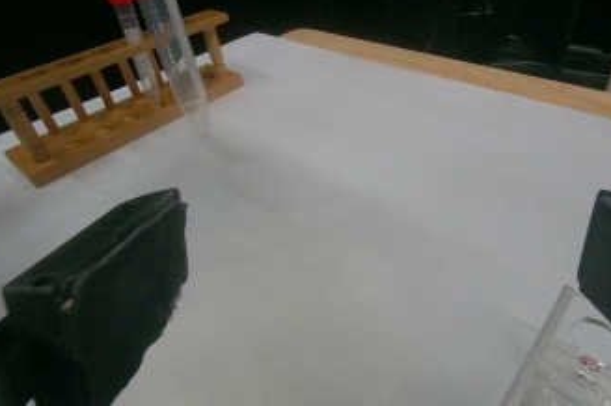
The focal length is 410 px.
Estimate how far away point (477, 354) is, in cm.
20.8
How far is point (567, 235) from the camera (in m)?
0.265
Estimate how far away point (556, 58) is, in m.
1.537
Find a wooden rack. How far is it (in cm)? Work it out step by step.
Position in the image: (51, 153)
Endpoints: (58, 60), (96, 157)
Span in the image = √((96 - 58)² + (157 - 60)²) = 104 px
True span ≈ 9.0 cm
Depth = focal length × true span / span in the image = 410 × 9.0 / 104 = 35.5 cm
